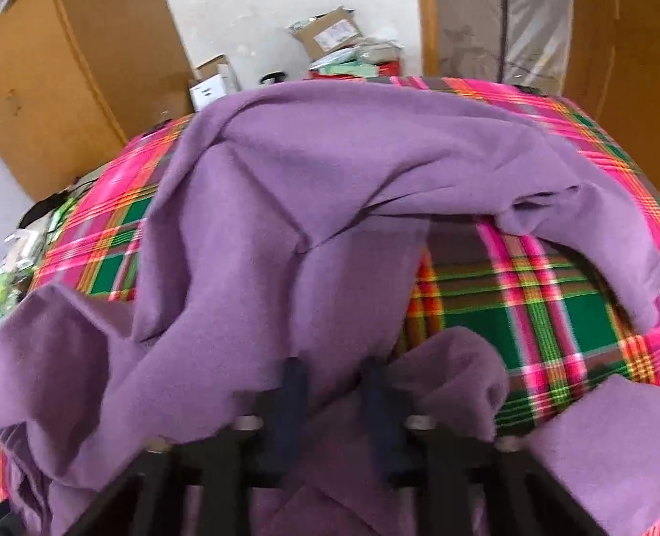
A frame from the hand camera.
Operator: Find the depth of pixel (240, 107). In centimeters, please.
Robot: 13.4cm
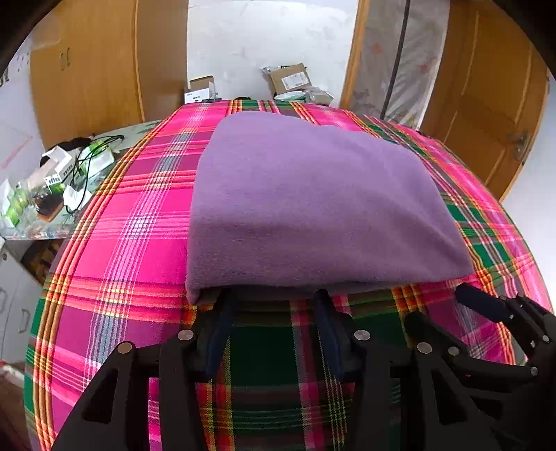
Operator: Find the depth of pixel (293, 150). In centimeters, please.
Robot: 18.6cm
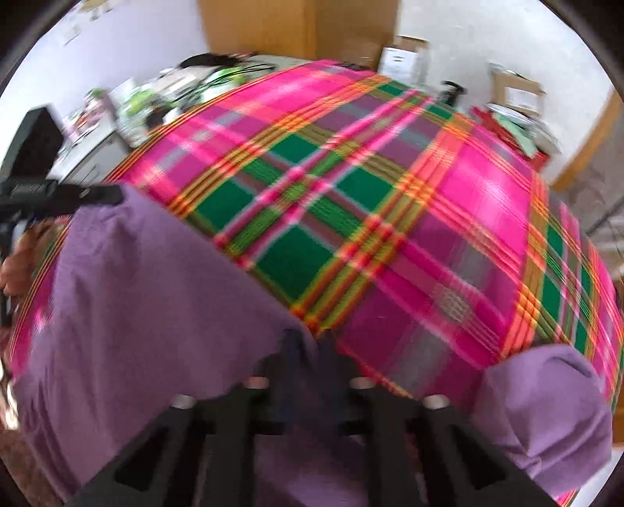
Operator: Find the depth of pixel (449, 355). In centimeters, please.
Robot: 12.4cm
